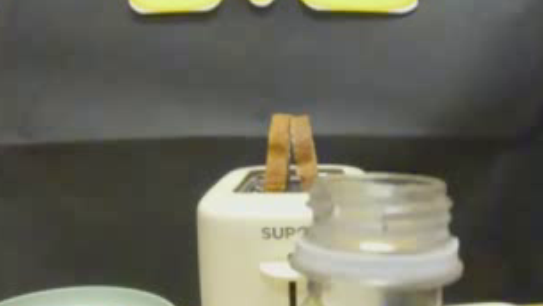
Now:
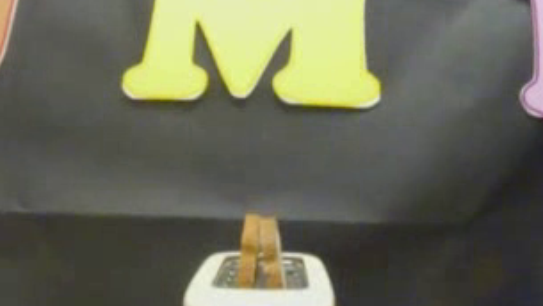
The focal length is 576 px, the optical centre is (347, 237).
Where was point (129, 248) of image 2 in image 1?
[142, 176]
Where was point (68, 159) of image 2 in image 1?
[72, 83]
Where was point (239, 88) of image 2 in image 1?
out of view
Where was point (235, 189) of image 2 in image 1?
[261, 104]
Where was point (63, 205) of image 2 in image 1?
[67, 134]
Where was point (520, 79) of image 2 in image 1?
out of view
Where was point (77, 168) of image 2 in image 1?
[82, 92]
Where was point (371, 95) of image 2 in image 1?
out of view
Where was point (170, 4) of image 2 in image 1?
out of view
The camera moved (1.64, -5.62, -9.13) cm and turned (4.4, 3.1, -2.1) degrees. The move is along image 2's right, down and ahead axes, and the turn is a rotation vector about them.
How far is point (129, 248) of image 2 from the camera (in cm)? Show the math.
Same point in image 1: (142, 176)
Lens distortion: too large to triangulate
Depth ~ 70.5 cm
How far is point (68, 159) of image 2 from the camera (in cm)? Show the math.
Same point in image 1: (72, 83)
Lens distortion: too large to triangulate
Depth ~ 68.0 cm
